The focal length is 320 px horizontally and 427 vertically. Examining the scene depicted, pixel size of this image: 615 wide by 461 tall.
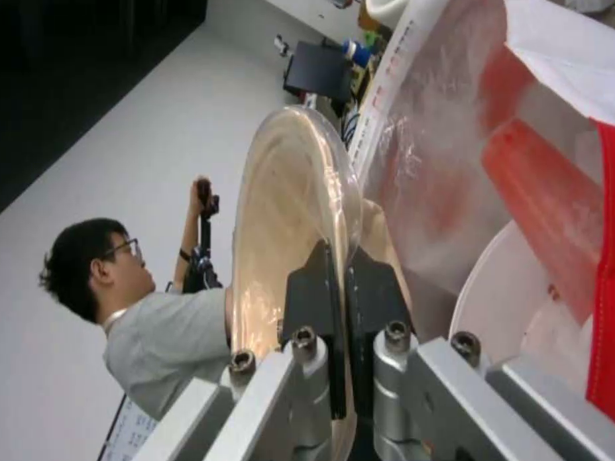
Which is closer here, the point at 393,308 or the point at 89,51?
the point at 393,308

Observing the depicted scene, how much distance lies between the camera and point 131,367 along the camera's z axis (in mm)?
752

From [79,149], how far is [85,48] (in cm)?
118.2

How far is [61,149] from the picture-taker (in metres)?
3.092

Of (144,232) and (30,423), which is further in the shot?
(144,232)

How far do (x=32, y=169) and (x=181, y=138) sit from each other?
1432 millimetres

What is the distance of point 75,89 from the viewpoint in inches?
138.43

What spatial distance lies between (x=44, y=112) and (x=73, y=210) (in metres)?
0.905

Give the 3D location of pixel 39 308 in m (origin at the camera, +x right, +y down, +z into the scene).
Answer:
(-2.045, 0.451, 2.437)

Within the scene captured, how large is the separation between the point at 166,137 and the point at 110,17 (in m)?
1.416

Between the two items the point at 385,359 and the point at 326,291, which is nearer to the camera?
the point at 385,359

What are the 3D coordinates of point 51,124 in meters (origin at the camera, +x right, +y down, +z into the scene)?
(-2.529, -0.782, 3.171)

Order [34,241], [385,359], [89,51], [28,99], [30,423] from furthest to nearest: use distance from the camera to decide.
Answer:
[89,51] > [28,99] > [34,241] > [30,423] > [385,359]

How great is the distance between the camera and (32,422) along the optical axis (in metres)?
2.087

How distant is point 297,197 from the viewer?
189mm

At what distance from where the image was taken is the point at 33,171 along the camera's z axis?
2860mm

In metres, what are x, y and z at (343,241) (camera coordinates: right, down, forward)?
(0.014, 0.003, 0.125)

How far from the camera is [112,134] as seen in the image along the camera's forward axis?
11.667 feet

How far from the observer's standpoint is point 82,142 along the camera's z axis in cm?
336.4

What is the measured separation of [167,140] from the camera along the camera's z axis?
148.61 inches

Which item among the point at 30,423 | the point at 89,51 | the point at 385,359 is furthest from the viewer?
the point at 89,51

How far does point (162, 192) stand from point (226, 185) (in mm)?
673

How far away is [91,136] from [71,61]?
2.698 feet
